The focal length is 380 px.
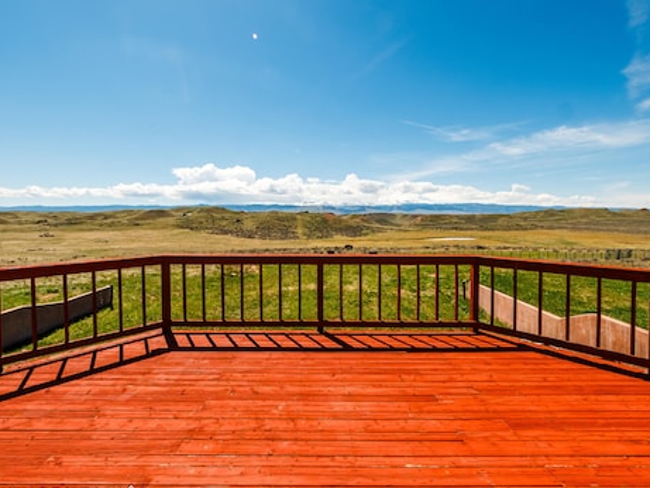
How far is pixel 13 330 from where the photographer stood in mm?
8841

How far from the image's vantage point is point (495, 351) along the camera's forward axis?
4464 millimetres

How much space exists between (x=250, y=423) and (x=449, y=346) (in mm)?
2671

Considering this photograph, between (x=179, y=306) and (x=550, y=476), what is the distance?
36.3 feet

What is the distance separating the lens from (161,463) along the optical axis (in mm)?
2440

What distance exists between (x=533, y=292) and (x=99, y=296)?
14.7 meters

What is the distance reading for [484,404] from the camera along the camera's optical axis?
3242 millimetres

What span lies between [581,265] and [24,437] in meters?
5.19

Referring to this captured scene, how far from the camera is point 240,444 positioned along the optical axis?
8.66 feet

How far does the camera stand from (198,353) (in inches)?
172

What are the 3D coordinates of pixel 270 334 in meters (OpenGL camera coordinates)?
(-0.73, -1.19, -5.03)

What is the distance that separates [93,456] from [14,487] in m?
0.40

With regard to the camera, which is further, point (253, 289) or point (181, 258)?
point (253, 289)

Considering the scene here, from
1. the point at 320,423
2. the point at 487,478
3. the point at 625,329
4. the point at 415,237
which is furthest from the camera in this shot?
the point at 415,237

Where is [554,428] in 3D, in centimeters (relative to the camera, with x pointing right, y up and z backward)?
(168, -134, -289)

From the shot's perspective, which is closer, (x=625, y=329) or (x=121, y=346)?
(x=121, y=346)

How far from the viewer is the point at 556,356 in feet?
14.2

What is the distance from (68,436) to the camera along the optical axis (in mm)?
2716

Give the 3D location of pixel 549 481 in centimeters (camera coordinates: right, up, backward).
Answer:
(131, -139, -233)

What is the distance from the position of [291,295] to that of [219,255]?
851cm

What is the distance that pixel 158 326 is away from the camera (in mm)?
5022

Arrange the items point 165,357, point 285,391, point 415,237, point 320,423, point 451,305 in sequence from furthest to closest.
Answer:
point 415,237 → point 451,305 → point 165,357 → point 285,391 → point 320,423

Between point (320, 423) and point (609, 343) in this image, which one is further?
point (609, 343)
